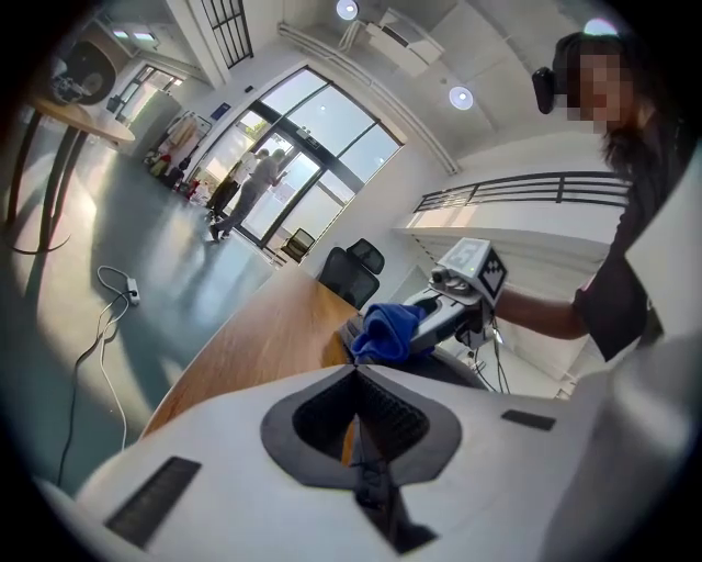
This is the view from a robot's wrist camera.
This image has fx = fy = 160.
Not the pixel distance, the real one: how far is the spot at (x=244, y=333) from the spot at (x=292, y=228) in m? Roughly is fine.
3.9 m

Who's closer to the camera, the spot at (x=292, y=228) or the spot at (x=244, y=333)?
the spot at (x=244, y=333)

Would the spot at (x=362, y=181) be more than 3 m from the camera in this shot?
yes

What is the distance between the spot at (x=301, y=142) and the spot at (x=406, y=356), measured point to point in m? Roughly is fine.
4.7 m

